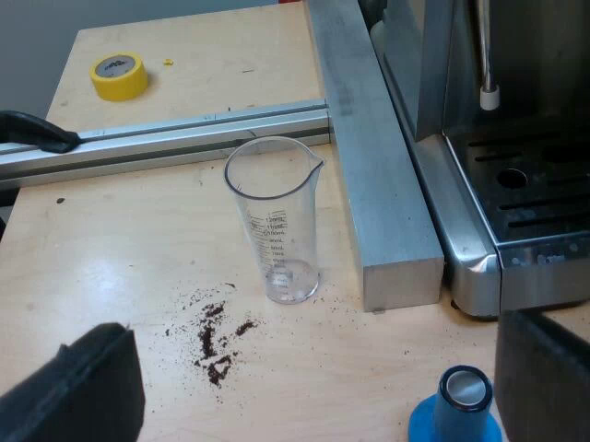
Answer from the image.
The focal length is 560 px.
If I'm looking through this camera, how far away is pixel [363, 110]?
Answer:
Approx. 46.7 centimetres.
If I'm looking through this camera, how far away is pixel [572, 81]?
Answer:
Approx. 39.6 centimetres.
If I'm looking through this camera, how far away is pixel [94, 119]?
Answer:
Approx. 58.6 centimetres.
